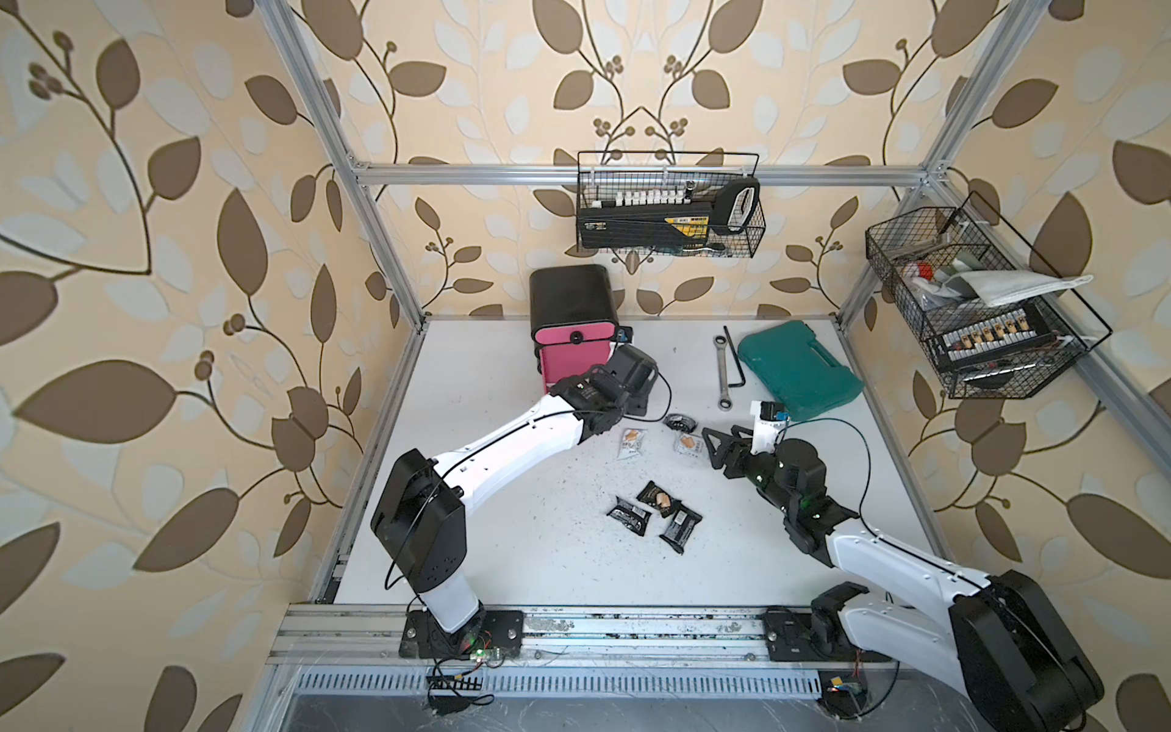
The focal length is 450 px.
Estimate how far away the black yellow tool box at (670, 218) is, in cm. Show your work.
Actual size ≈ 10.9 cm
Edges: (667, 189), (674, 247)
Apparent size = √((674 - 667)² + (247 - 189)²) = 58 px
Depth = focal length · actual size / apparent size = 450 · 10.9 / 58 = 84.6 cm
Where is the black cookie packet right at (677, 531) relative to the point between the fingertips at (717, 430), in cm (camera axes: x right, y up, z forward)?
-7.5, -19.2, 0.0
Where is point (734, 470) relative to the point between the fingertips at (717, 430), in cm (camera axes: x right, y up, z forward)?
0.3, -5.2, -9.6
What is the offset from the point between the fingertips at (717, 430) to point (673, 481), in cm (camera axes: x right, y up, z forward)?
-7.2, -11.8, 8.2
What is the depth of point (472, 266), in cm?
113.7
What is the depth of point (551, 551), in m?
0.847
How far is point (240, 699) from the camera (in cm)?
68.6
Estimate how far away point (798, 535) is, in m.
0.644
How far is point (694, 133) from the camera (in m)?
0.881
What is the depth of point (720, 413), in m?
1.045
